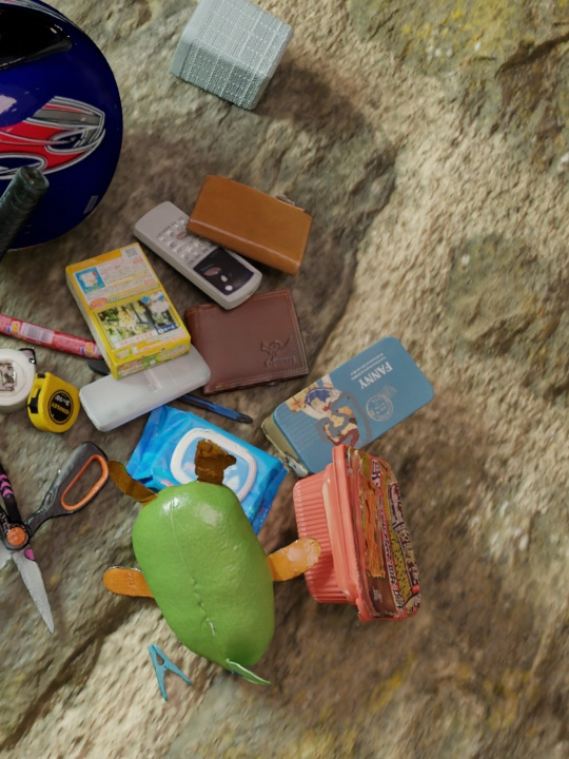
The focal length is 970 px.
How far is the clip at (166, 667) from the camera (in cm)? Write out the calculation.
Opposite edges: (153, 643), (164, 701)
True size across the line of sight ≈ 5.8 cm
Size in pixels = √((164 − 153)² + (701 − 643)²) = 59 px
Distance = focal length × true size ÷ size in pixels = 970 × 5.8 ÷ 59 = 95.4 cm
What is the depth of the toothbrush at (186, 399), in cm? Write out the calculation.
Opposite edges: (87, 363), (251, 423)
True size across the line of sight ≈ 18.7 cm
Size in pixels = √((251 − 87)² + (423 − 363)²) = 175 px
Distance = focal length × true size ÷ size in pixels = 970 × 18.7 ÷ 175 = 103.7 cm
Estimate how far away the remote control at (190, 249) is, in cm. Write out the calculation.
Opposite edges: (146, 213), (250, 297)
True size across the line of sight ≈ 14.7 cm
Size in pixels = √((250 − 146)² + (297 − 213)²) = 134 px
Distance = focal length × true size ÷ size in pixels = 970 × 14.7 ÷ 134 = 106.4 cm
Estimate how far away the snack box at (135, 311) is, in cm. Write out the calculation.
Opposite edges: (101, 254), (154, 366)
True size across the line of sight ≈ 13.1 cm
Size in pixels = √((154 − 101)² + (366 − 254)²) = 124 px
Distance = focal length × true size ÷ size in pixels = 970 × 13.1 ÷ 124 = 102.5 cm
